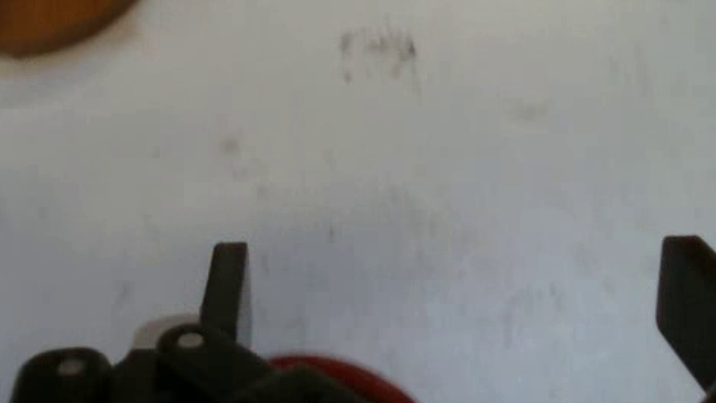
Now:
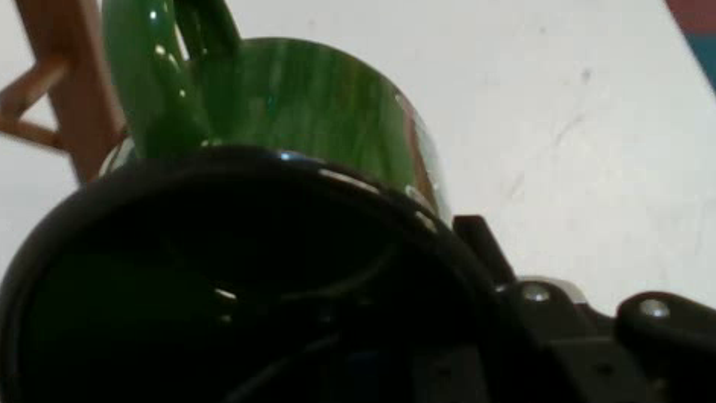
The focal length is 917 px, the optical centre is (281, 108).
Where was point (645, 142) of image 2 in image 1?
out of view
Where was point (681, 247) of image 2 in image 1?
out of view
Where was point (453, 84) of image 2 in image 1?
out of view
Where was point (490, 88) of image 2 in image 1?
out of view
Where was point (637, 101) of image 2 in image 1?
out of view
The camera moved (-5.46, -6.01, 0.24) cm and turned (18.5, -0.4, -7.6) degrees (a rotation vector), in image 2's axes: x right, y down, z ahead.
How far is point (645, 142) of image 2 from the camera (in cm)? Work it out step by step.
Same point in image 1: out of view, so can't triangulate
Depth by eye ~ 54.0 cm
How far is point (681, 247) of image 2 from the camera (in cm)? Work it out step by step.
Same point in image 1: out of view, so can't triangulate
Depth by eye ~ 48.5 cm
